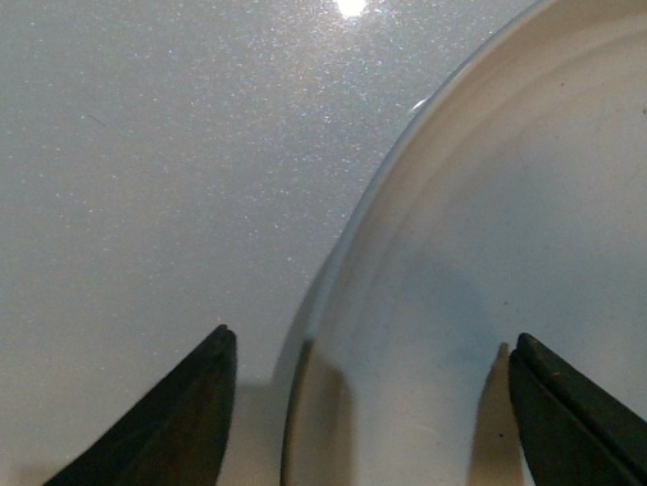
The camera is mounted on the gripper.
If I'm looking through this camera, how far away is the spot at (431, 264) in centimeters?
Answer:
10.2cm
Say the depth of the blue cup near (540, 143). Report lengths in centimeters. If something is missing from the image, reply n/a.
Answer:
n/a
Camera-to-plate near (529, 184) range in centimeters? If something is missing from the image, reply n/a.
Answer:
10.3cm
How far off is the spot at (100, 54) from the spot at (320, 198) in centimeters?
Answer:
5.4cm
